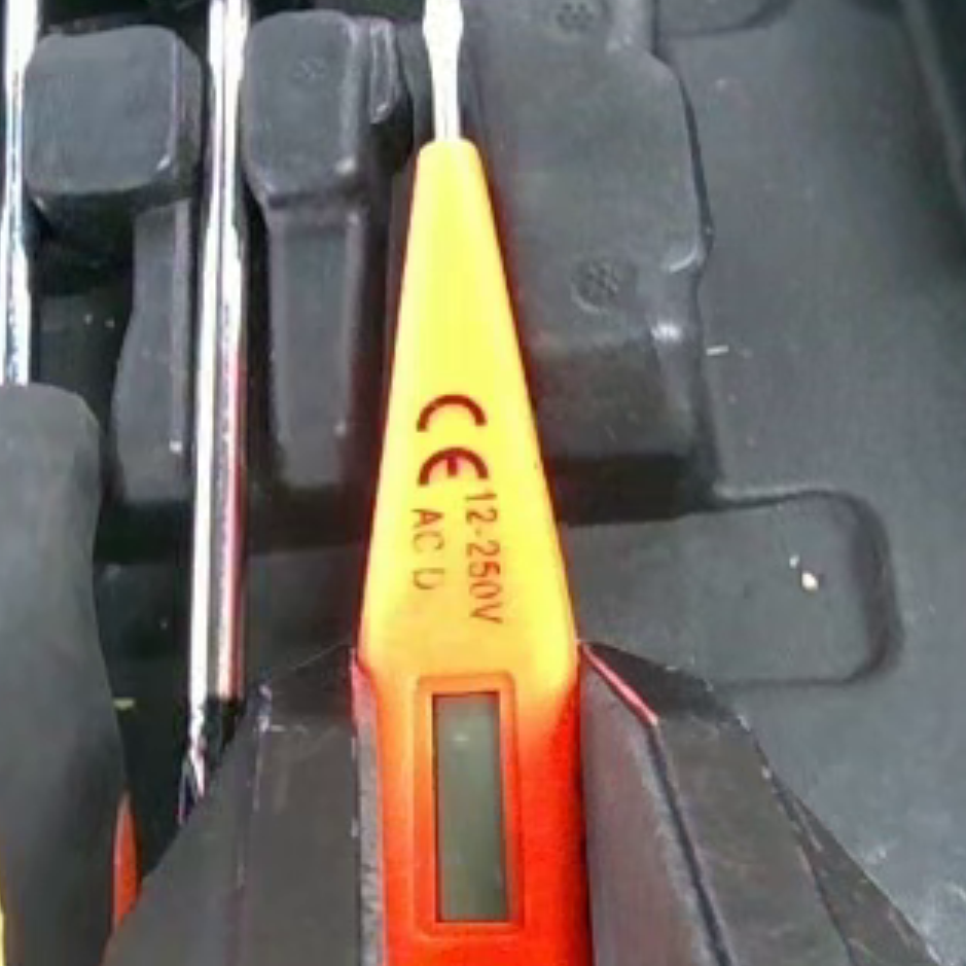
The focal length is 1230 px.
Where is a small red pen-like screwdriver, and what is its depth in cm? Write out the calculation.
Position in the image: (464, 773)
Edge pixels: (360, 658), (576, 650)
Span in the image = √((576 − 360)² + (658 − 650)²) = 216 px
True span ≈ 1.6 cm
Distance from the camera = focal length × true span / span in the image = 1230 × 1.6 / 216 = 9.1 cm
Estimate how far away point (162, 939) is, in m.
0.066
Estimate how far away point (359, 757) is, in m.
0.081
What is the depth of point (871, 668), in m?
0.113
